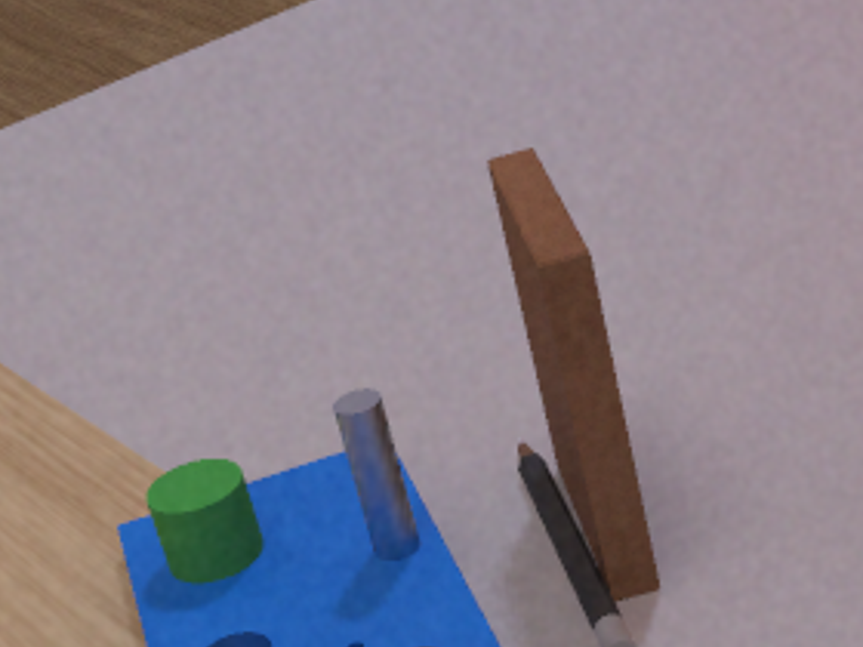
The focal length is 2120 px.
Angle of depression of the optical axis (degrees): 26°
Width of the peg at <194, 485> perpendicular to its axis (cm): 2.7 centimetres
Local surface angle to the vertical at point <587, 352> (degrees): 0°
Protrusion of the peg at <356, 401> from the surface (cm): 4.6 centimetres
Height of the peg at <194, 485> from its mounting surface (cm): 2.3 centimetres
